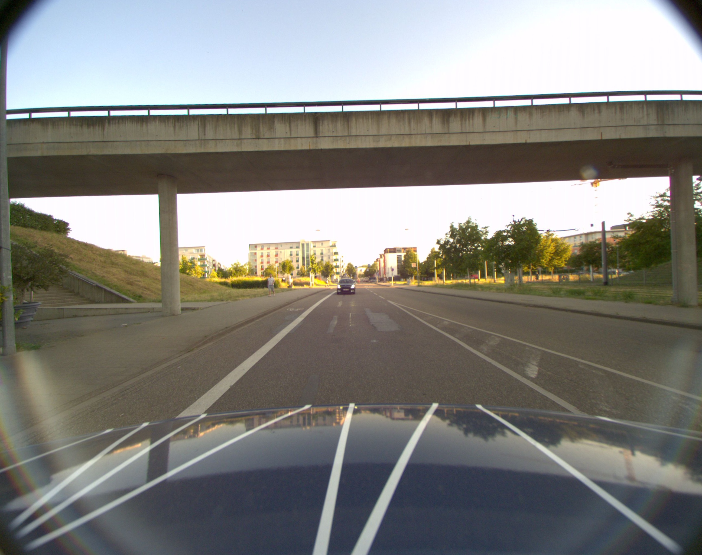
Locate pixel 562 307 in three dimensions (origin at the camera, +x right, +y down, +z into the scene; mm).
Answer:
(9604, 1257, 11249)

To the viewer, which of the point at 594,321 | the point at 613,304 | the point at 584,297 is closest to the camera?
the point at 594,321

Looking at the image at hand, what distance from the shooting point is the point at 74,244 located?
19399mm

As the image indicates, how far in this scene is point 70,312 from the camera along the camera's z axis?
442 inches

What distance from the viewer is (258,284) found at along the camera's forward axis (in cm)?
3479

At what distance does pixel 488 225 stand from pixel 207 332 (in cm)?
2849

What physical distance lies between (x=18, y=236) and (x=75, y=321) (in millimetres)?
12204

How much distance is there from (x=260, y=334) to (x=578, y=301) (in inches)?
615

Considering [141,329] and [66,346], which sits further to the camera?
[141,329]

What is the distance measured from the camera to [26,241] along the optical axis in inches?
621

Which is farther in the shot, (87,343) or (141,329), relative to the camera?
(141,329)

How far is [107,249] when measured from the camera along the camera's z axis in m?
22.4

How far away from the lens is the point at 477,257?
26.3 m

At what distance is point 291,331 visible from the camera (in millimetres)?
7616

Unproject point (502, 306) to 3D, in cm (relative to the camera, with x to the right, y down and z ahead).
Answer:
(793, 138, 1303)

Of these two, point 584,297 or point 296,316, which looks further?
point 584,297

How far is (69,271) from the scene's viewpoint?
9165mm

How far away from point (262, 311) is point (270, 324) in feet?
8.67

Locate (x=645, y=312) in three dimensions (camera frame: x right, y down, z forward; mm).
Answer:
(11139, 1216, 9374)

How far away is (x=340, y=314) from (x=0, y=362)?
8.69m

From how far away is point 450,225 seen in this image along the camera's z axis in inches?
1132

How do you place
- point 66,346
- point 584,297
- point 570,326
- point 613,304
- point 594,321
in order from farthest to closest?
point 584,297, point 613,304, point 594,321, point 570,326, point 66,346

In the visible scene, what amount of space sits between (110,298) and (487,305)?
70.5ft
